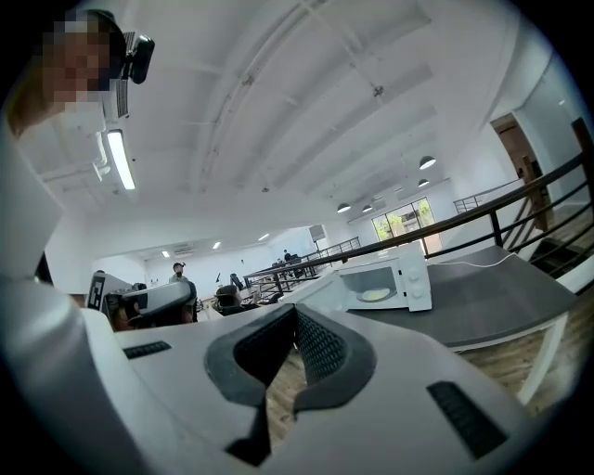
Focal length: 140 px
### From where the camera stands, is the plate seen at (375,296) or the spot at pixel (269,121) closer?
plate seen at (375,296)

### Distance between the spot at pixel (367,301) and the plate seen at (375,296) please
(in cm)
5.6

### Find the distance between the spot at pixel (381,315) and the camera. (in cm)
57.0

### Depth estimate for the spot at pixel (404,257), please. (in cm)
50.5

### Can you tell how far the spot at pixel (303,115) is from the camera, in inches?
89.5

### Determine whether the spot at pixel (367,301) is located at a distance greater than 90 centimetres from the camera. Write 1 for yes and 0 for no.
0

